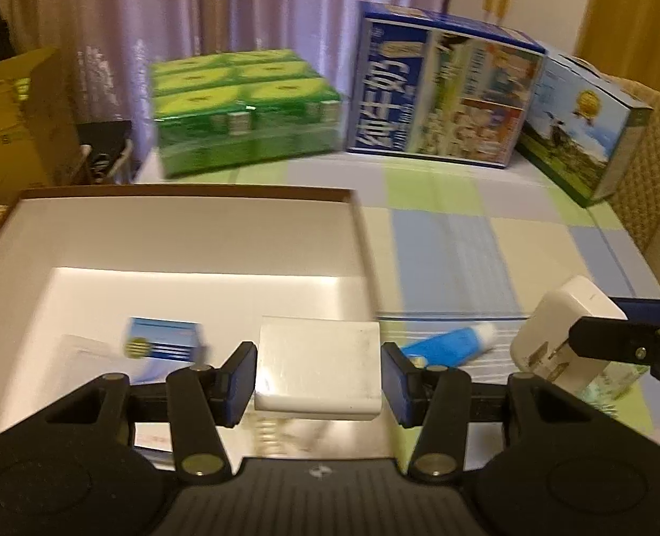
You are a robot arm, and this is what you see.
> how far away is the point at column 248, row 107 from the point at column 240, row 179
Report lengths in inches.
Roughly 4.0 in in a straight line.
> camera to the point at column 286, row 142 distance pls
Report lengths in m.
0.547 m, roughly.
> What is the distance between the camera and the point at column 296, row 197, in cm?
34.9 cm, roughly.
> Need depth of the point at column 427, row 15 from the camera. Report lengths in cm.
Close to 47.3 cm.
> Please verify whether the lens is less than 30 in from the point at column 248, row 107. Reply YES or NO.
YES.
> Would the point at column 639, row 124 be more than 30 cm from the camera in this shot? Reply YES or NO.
YES.
